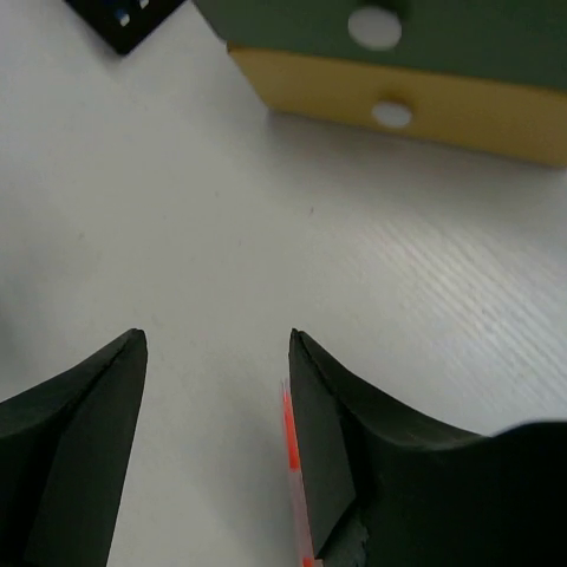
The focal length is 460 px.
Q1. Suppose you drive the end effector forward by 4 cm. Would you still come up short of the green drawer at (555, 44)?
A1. yes

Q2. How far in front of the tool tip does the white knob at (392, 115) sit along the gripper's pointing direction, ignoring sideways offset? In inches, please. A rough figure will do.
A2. about 6 in

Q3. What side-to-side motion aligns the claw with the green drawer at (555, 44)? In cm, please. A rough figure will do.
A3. 12 cm to the right

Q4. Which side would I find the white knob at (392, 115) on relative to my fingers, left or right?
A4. right

